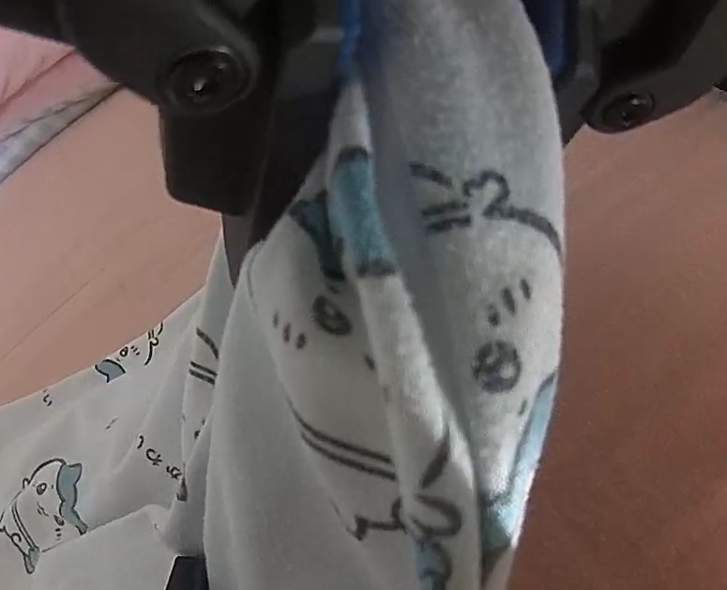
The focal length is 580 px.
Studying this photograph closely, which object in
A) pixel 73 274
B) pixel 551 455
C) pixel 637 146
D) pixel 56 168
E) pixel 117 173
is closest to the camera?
pixel 551 455

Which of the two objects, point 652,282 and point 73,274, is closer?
point 652,282

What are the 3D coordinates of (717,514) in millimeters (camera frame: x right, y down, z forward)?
(86, 44, 112)

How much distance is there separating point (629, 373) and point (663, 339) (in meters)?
0.02

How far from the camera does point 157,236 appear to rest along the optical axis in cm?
31.5

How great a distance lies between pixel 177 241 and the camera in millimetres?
300

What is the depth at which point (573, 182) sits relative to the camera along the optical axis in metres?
0.21

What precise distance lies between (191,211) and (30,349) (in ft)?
0.40

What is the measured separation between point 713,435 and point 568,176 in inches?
4.60

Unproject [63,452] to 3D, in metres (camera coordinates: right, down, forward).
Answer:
(-0.115, 0.058, 0.196)

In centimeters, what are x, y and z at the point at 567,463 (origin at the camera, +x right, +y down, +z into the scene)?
(5.2, 3.9, 13.6)

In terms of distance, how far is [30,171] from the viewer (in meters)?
0.61

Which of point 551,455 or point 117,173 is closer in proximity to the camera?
point 551,455

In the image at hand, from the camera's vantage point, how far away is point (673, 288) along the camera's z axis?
0.527 feet

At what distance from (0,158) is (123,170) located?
374 mm

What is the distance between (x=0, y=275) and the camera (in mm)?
405

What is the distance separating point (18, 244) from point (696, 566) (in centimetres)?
50.4

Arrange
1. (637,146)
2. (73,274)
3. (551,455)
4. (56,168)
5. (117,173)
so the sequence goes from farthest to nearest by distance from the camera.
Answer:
(56,168) → (117,173) → (73,274) → (637,146) → (551,455)

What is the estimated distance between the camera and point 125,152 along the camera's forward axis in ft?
1.51

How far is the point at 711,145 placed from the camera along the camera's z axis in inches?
7.80

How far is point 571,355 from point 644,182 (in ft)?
0.28

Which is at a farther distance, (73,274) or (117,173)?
(117,173)

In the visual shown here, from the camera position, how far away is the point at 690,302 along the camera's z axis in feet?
0.51
